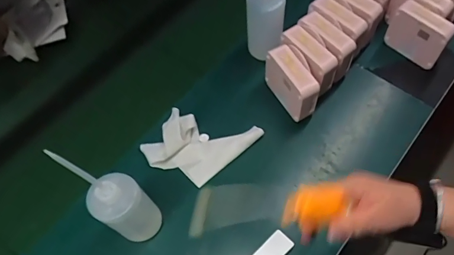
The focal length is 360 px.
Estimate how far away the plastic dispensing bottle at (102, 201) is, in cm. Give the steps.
Endpoints: (42, 151), (161, 227)
Real span ≈ 21.8 cm
Apparent span = √((161 − 42)² + (227 − 151)²) = 141 px
Distance = focal length × real span / apparent span = 360 × 21.8 / 141 = 55.7 cm
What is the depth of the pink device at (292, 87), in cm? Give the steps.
Endpoints: (268, 52), (313, 111)
Real span ≈ 15.1 cm
Apparent span = √((313 − 268)² + (111 − 52)²) = 74 px
Distance = focal length × real span / apparent span = 360 × 15.1 / 74 = 73.5 cm
